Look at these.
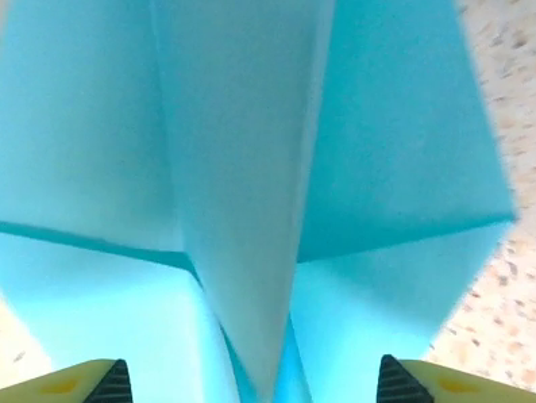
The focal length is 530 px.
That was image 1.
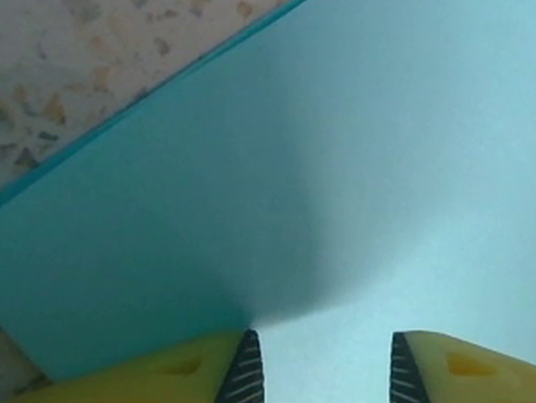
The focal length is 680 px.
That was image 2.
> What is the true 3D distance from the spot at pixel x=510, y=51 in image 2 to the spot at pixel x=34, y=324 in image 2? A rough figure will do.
0.08 metres
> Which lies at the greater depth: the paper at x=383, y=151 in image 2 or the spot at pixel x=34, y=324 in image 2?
The paper at x=383, y=151 in image 2
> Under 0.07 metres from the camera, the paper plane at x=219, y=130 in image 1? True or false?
False
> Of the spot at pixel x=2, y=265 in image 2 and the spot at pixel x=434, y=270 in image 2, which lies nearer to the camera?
The spot at pixel x=2, y=265 in image 2
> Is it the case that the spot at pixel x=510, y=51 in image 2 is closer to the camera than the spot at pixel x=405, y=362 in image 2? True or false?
False
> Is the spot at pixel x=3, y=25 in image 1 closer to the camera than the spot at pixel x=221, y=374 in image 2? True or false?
False
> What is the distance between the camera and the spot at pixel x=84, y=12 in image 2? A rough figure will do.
0.07 metres
